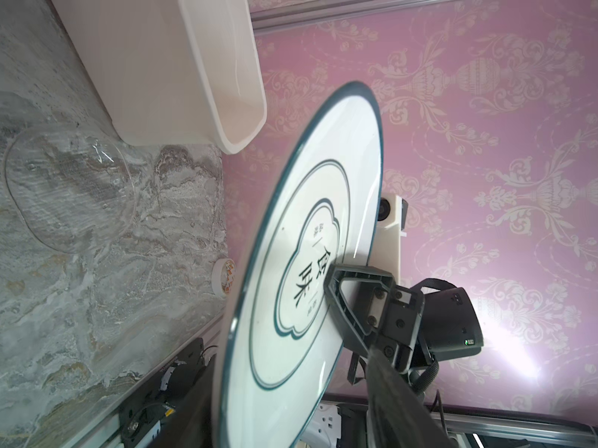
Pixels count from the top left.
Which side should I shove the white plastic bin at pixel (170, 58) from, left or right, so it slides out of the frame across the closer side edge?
right
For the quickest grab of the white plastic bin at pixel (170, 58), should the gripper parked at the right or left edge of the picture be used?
left
